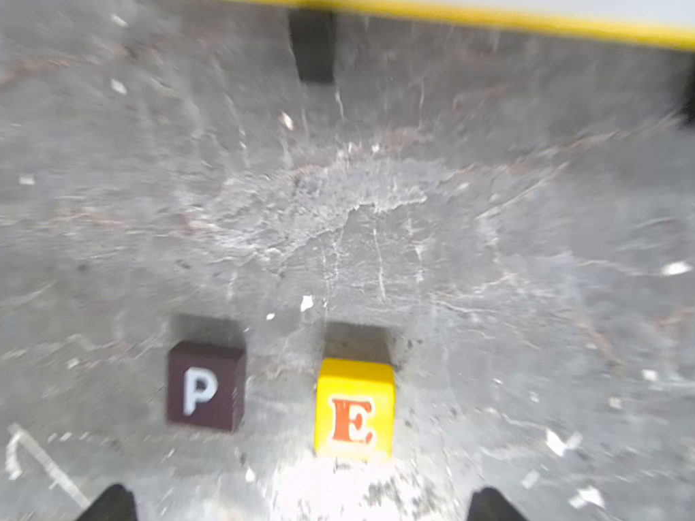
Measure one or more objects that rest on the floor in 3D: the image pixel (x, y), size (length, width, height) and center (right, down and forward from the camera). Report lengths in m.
yellow letter block: [356, 400]; [0.032, 0.027, 0.019]; [0.003, 0.052, 0.185] m

